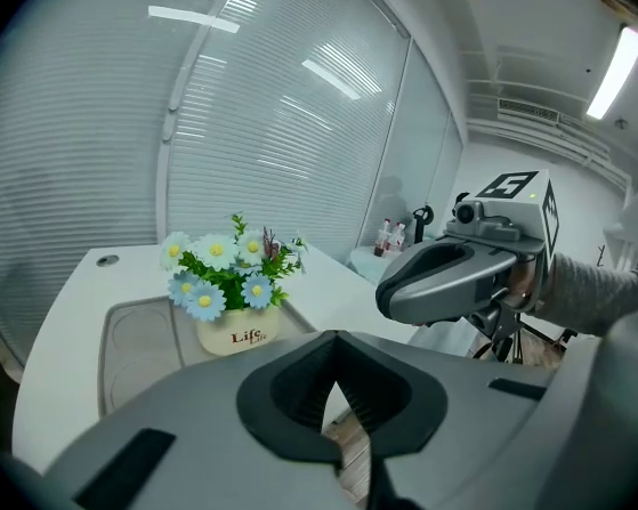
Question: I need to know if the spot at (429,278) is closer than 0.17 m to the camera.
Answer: Yes

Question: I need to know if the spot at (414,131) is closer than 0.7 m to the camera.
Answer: No

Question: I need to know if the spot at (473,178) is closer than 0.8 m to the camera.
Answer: No

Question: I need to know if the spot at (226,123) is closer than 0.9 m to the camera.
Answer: Yes

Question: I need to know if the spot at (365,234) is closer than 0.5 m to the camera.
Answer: No

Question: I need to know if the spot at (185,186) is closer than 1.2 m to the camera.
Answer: Yes

